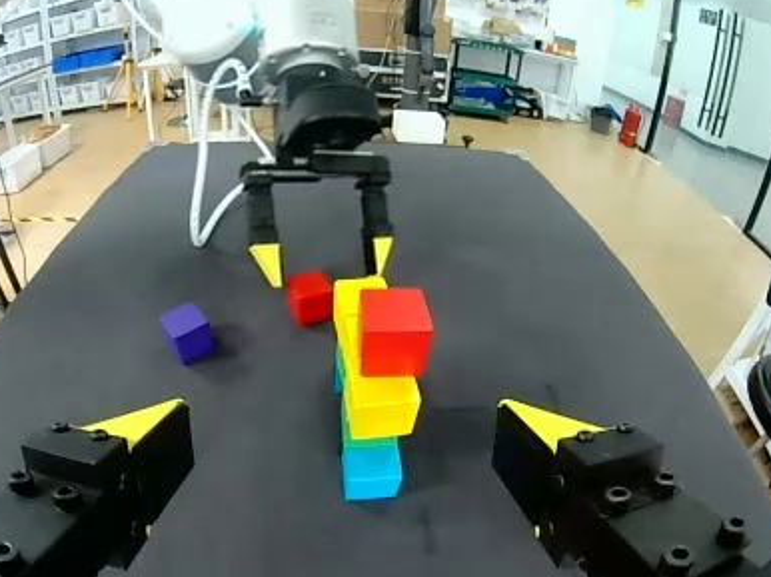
Q1. If the arm picks up the red cube at <396, 328> and sets it down on the purple cube at <188, 328>, is its sideways motion in the image rightward?
A1. no

Q2. Would `dist(the red cube at <396, 328>) < dist(the purple cube at <188, 328>)` evaluate to true, with dist measured from the camera?
A2. yes

Q3. Exchanging the red cube at <396, 328> with the purple cube at <188, 328>, does the red cube at <396, 328> travel toward the image's left or right side?
A3. left

Q4. With a depth crop keeping only points closer than some threshold, which of the purple cube at <188, 328> or the red cube at <396, 328> could be kept while the other is removed?
A4. the red cube

